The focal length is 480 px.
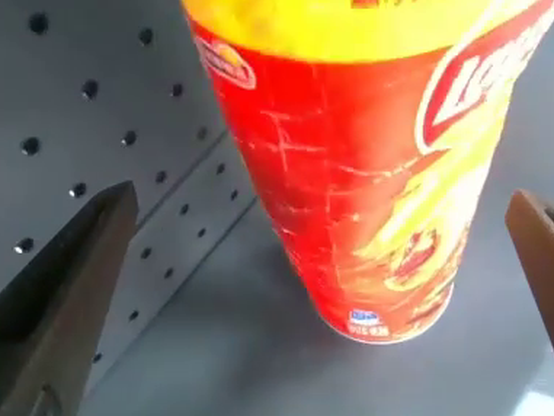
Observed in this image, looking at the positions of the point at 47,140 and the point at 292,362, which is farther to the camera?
the point at 292,362

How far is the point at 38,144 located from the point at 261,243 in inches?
4.84

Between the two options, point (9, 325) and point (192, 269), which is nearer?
point (9, 325)

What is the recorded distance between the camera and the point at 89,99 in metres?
0.15

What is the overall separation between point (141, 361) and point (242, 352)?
1.89 inches

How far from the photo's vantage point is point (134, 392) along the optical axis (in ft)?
0.69

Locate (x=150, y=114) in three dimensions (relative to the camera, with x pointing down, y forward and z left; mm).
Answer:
(-33, 167, 44)

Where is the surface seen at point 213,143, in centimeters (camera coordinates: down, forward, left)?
(-2.7, 20.0, 2.6)

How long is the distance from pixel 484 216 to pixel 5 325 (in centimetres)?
20.9

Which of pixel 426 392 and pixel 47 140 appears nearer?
pixel 47 140

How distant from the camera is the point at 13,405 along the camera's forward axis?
7.0cm

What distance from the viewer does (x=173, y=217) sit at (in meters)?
0.20

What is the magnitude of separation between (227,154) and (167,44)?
0.06 meters

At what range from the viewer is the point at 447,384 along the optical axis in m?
0.19

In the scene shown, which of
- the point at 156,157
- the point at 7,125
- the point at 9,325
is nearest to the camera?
the point at 9,325

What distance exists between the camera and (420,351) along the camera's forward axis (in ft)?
0.65

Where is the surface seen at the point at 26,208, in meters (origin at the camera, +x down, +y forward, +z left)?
(0.000, 0.146, 0.077)

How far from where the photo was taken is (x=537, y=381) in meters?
0.19

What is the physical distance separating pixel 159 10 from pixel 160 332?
0.14m

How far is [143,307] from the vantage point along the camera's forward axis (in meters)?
0.21

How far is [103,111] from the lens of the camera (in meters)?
0.15

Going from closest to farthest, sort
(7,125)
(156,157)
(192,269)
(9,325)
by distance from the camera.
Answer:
(9,325), (7,125), (156,157), (192,269)

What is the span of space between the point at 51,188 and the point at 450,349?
0.547 feet
